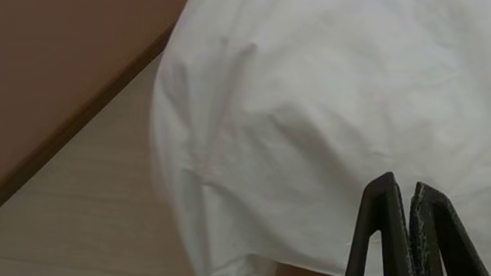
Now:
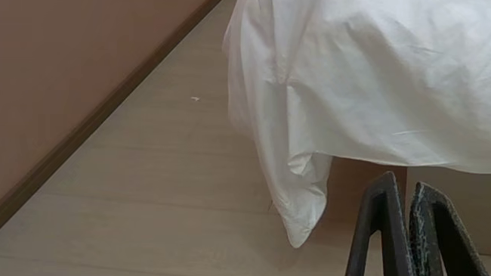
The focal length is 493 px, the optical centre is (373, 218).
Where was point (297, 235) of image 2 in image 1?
out of view
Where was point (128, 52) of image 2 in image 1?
[79, 82]
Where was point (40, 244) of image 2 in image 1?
out of view
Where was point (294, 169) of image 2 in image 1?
out of view
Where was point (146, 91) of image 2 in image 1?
[99, 125]
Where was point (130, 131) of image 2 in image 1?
[74, 175]
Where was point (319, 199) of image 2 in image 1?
out of view
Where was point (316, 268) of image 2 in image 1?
out of view
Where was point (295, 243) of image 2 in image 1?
out of view
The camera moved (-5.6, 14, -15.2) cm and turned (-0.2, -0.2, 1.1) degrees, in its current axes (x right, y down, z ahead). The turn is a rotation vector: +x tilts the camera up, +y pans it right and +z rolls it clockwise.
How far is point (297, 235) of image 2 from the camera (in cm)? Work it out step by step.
In image 1: out of view, so can't triangulate
Estimated depth ≈ 82.7 cm
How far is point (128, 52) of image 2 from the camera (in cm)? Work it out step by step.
In image 1: (79, 82)
Lens distortion: small
With the camera's turn undone = (79, 82) rotated by (0.2, 0.2, -1.1) degrees = (78, 86)
Shift in x = 78 - 128 = -50 px
Pixels from centre = 78 - 373 = -295 px
Depth = (focal length × move right - pixels from centre × move ahead) / shift = (493 × (-5.6) - (-295) × (-15.2)) / (-50) = (-2760.8 - 4484) / (-50) = -7244.8 / (-50) = 144.9 cm
